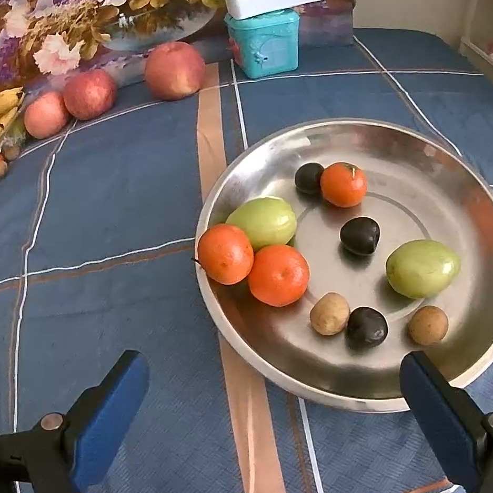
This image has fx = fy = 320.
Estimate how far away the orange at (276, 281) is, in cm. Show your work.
Real span ≈ 3.9 cm
Endpoints: (269, 305), (289, 246)
Apparent span = √((289 − 269)² + (305 − 246)²) = 62 px
Depth = focal length × real span ÷ apparent span = 320 × 3.9 ÷ 62 = 20.1 cm
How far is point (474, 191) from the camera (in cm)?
22.1
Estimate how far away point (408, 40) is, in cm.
41.3
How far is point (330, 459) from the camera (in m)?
0.166
